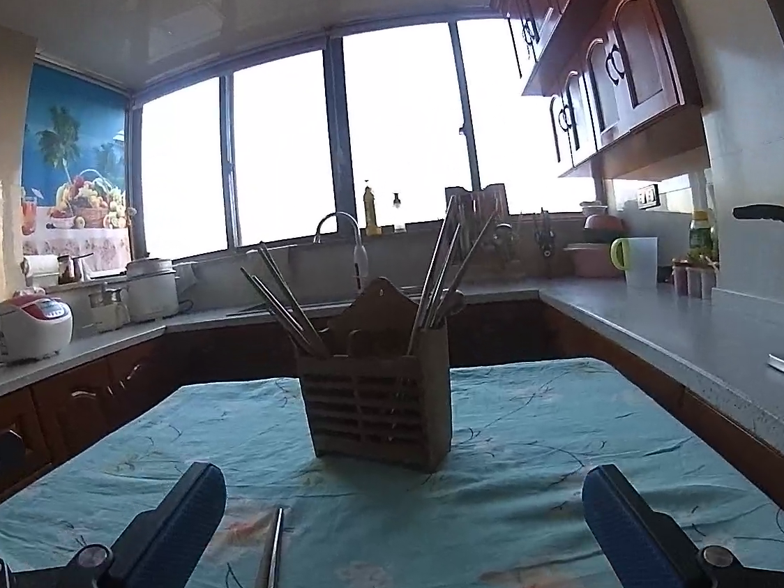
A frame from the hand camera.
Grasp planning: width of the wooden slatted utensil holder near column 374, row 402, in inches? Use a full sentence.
Edge to edge, the wooden slatted utensil holder near column 374, row 402 spans 6.1 in.
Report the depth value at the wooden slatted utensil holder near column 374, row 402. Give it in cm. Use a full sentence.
The wooden slatted utensil holder near column 374, row 402 is at a depth of 41.0 cm.
